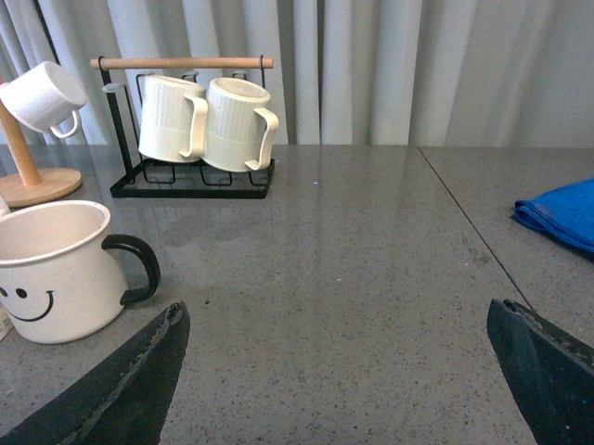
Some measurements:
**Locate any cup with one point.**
(x=56, y=269)

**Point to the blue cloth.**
(x=561, y=213)

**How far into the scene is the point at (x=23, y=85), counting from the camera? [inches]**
It's 18.1 inches away.

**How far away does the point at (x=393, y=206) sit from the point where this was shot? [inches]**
It's 19.3 inches away.

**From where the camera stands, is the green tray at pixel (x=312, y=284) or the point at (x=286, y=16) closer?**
I can't find the green tray in this picture.

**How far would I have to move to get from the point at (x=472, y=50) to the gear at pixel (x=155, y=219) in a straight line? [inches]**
I don't see a gear.

